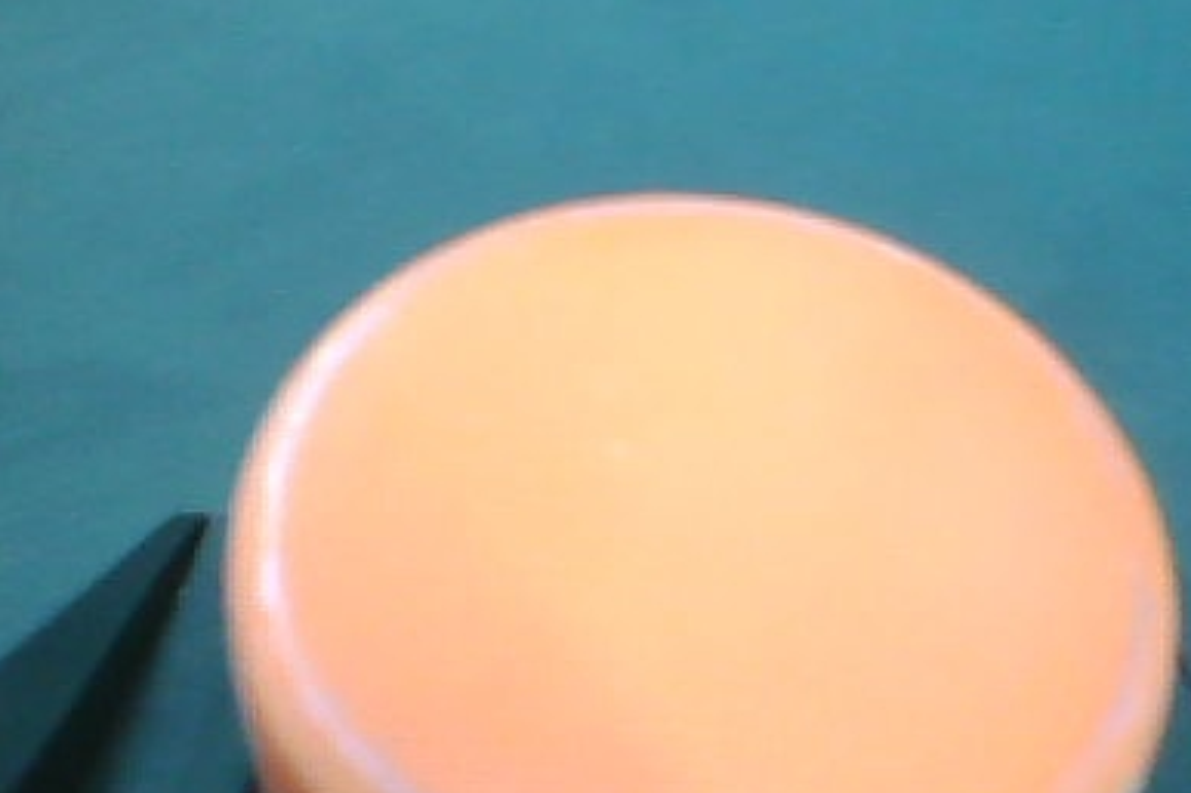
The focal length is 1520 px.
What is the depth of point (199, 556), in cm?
11.8
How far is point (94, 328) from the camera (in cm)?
59.5
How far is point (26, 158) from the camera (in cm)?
67.4
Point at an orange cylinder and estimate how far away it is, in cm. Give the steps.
Location: (701, 519)
Edge pixels: (226, 587), (1177, 587)
Span in the image = 1177 - 226 = 951 px
Physical span: about 5.4 cm
Distance = focal length * physical span / span in the image = 1520 * 5.4 / 951 = 8.6 cm
